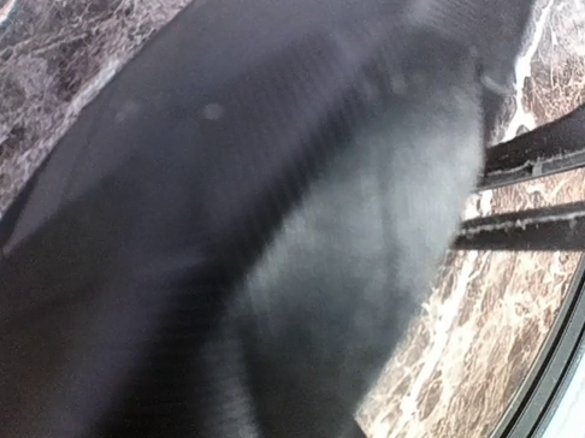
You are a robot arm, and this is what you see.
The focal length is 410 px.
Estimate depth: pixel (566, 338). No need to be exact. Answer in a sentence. It's about 0.19 meters away.
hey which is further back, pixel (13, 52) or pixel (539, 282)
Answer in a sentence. The more distant is pixel (539, 282).
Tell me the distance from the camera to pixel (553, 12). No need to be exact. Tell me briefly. Roughly 0.19 meters from the viewpoint.
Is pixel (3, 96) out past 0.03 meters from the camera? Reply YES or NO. YES
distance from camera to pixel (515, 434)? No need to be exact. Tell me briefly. 0.17 meters or so.
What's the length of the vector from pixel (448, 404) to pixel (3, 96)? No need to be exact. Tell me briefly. Roughly 0.18 meters.
